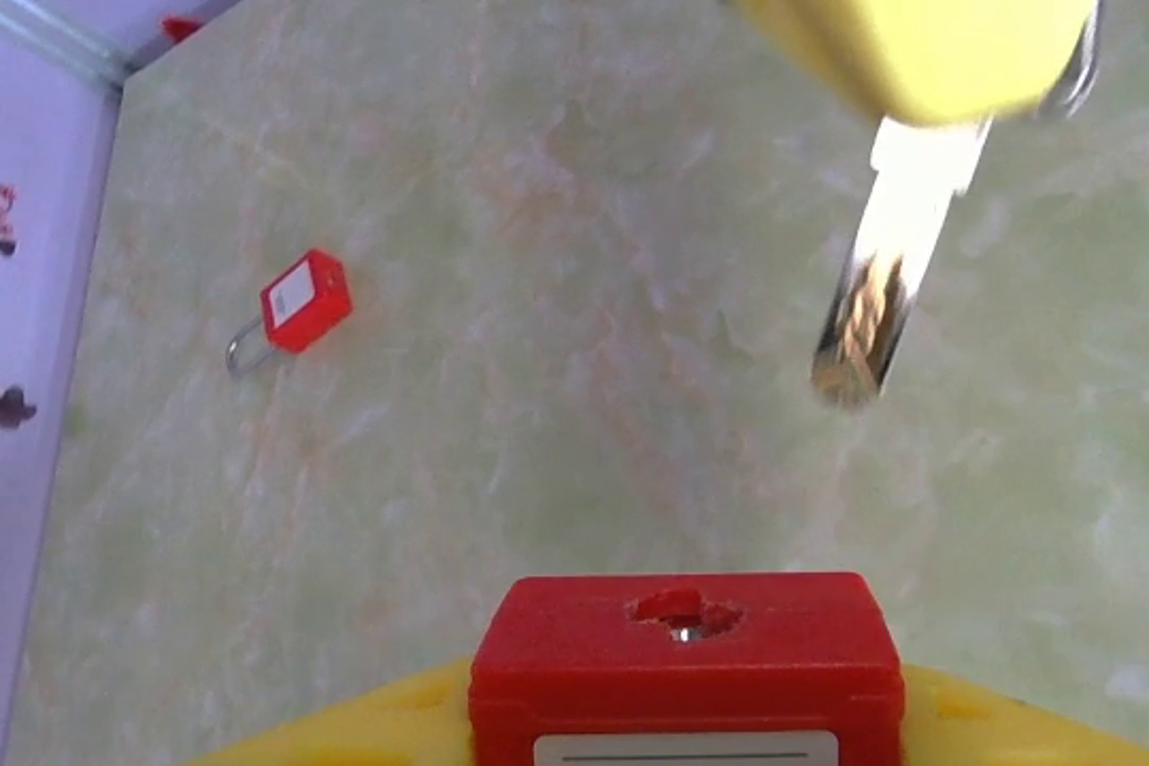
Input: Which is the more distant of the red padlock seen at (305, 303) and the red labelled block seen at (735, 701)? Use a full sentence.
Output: Between the red padlock seen at (305, 303) and the red labelled block seen at (735, 701), the object deeper in the scene is the red padlock.
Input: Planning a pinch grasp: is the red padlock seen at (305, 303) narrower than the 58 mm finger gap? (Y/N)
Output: Y.
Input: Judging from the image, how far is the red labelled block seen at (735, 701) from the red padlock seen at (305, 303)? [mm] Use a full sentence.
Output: The straight-line distance between the red labelled block seen at (735, 701) and the red padlock seen at (305, 303) is 435 mm.
